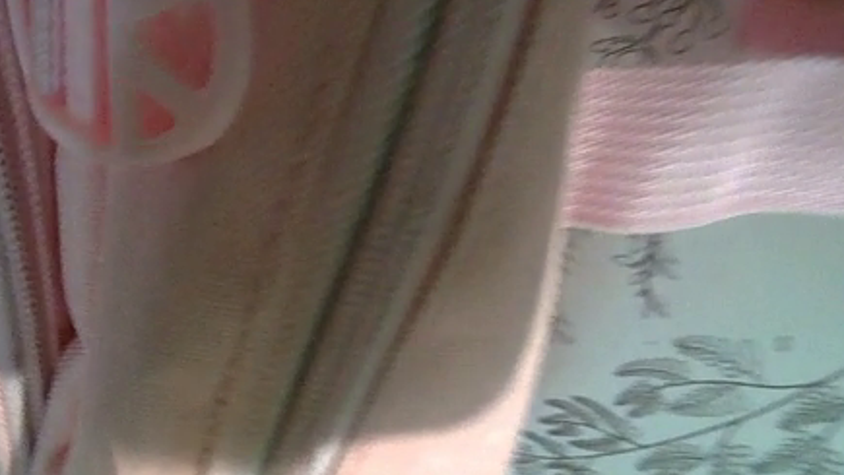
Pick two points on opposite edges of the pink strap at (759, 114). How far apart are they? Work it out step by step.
Physical size ≈ 2.6 cm
Endpoints: (758, 212), (761, 61)
Size in pixels = √((761 − 758)² + (212 − 61)²) = 151 px
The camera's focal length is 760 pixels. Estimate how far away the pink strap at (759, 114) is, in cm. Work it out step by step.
Depth = focal length × physical size / size in pixels = 760 × 2.6 / 151 = 13.1 cm
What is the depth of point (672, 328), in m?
0.15
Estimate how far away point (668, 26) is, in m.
0.13
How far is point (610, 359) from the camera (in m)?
0.17
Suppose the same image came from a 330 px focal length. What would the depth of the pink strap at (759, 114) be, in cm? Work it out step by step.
Depth = focal length × physical size / size in pixels = 330 × 2.6 / 151 = 5.7 cm
